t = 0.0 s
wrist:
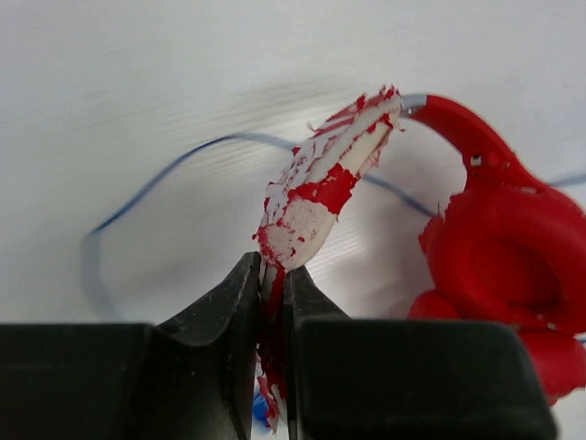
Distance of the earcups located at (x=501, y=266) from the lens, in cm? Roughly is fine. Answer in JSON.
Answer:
{"answer_cm": 20}
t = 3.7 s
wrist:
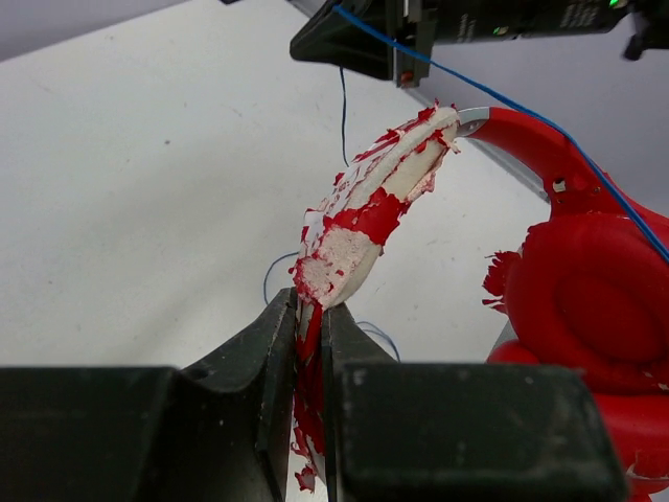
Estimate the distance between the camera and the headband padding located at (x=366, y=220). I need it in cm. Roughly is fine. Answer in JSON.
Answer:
{"answer_cm": 13}
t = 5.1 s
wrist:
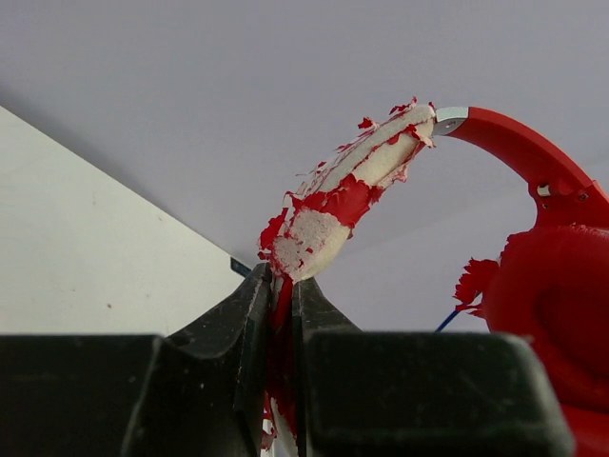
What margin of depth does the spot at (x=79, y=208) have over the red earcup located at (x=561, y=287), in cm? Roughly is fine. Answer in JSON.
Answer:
{"answer_cm": 39}
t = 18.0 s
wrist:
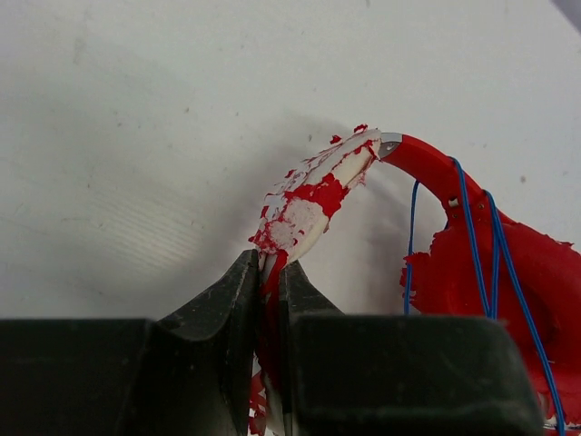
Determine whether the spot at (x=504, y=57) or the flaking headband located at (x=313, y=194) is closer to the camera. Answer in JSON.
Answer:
{"answer": "flaking headband located at (x=313, y=194)"}
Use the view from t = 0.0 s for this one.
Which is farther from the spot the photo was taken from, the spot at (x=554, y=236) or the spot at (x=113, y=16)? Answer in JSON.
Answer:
{"answer": "spot at (x=113, y=16)"}
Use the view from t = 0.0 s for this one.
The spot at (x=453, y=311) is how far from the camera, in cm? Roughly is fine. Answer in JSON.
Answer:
{"answer_cm": 22}
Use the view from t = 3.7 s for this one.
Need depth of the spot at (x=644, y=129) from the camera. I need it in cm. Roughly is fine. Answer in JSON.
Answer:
{"answer_cm": 60}
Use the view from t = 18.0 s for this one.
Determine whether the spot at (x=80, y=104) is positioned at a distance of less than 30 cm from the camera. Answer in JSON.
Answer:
{"answer": true}
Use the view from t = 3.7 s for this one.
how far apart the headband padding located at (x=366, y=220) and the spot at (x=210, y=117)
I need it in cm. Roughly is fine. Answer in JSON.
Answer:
{"answer_cm": 50}
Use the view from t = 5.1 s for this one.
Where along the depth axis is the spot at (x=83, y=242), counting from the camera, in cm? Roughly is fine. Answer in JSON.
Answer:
{"answer_cm": 53}
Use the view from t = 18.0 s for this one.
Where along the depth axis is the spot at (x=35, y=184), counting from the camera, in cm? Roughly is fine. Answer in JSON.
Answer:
{"answer_cm": 15}
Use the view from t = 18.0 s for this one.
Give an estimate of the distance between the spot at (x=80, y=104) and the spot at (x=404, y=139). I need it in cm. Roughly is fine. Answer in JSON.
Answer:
{"answer_cm": 16}
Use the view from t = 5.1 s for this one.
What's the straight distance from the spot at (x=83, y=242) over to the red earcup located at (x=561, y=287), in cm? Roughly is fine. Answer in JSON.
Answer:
{"answer_cm": 56}
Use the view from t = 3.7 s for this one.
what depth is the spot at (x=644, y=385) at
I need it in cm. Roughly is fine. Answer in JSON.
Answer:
{"answer_cm": 16}
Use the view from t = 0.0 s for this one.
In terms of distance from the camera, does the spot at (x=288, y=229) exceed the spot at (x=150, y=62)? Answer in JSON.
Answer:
{"answer": false}
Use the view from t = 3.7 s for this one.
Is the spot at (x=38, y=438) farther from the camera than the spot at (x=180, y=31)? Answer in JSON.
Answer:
{"answer": false}
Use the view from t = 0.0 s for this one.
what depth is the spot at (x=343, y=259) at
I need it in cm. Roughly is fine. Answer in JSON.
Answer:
{"answer_cm": 25}
